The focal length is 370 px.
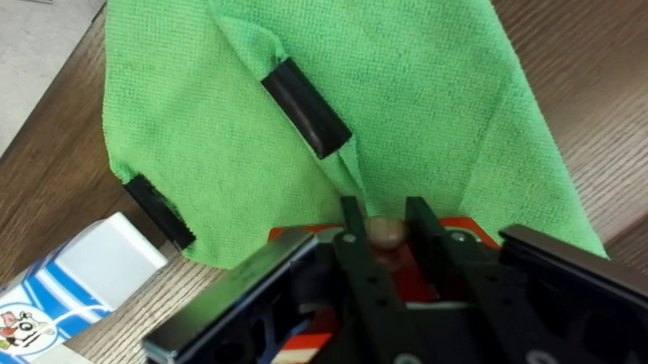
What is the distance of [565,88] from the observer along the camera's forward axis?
0.189 meters

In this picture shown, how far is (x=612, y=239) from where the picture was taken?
220 millimetres

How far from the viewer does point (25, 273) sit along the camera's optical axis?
197mm

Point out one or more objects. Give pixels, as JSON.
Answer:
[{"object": "round wooden knob", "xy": [386, 231]}]

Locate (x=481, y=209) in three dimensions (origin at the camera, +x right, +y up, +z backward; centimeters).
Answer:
(8.8, -1.5, -20.8)

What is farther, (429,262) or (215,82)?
(215,82)

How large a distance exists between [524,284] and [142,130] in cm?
18.5

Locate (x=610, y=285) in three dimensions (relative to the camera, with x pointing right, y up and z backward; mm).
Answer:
(76, -27, -99)

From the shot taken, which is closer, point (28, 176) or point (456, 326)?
point (456, 326)

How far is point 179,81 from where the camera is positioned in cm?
18.7

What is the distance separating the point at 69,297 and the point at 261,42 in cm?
15.9

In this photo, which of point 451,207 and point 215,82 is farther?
point 451,207

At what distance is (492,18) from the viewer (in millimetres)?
168

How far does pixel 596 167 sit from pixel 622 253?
0.203 feet

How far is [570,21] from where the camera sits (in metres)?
0.176

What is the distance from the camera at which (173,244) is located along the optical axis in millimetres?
216

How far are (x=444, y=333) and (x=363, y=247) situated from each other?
0.131 feet

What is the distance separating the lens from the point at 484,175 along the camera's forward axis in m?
0.200
